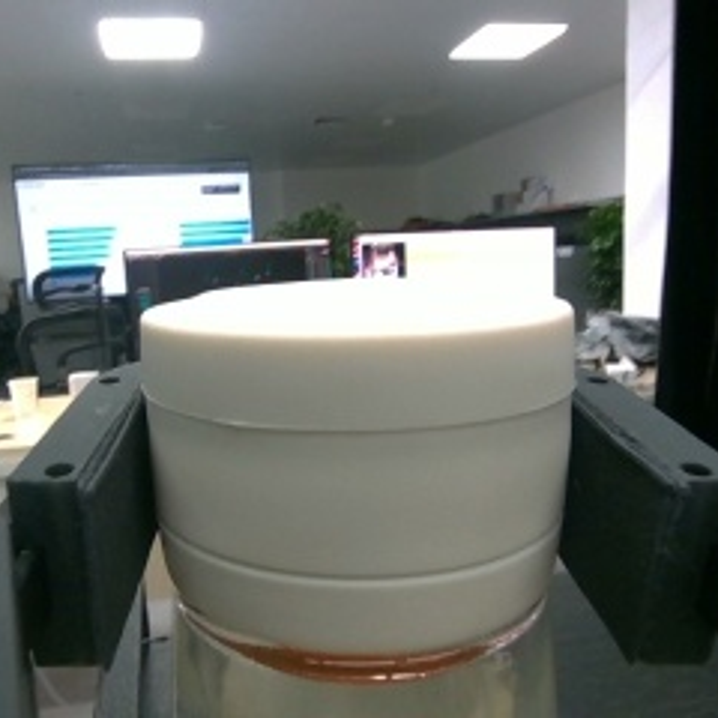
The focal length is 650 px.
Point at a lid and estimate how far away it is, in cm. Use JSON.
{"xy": [324, 354], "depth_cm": 6.5}
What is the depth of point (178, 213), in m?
3.54
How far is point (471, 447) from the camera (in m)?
0.07
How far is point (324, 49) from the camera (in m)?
3.16
